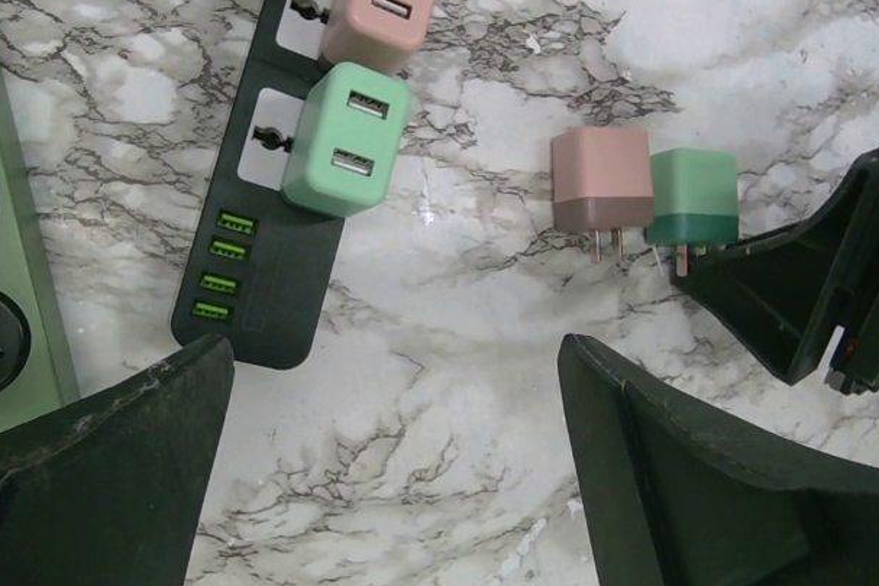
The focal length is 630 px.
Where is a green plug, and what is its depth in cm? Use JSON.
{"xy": [692, 172], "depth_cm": 29.9}
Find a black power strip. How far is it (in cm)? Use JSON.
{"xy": [262, 255], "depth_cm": 21.8}
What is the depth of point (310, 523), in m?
0.256
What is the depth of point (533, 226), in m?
0.295
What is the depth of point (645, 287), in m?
0.321
